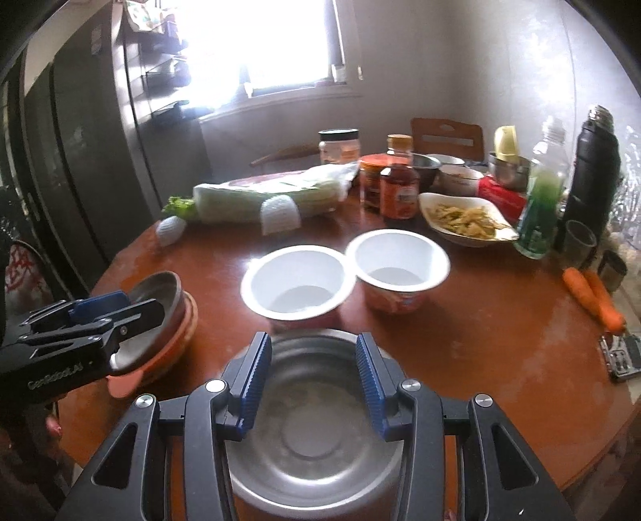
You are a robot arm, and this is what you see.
- Which of the spot at pixel (330, 140) or the spot at pixel (211, 310) is the shorter distance from the camera?
- the spot at pixel (211, 310)
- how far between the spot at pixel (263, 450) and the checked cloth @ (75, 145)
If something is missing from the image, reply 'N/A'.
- N/A
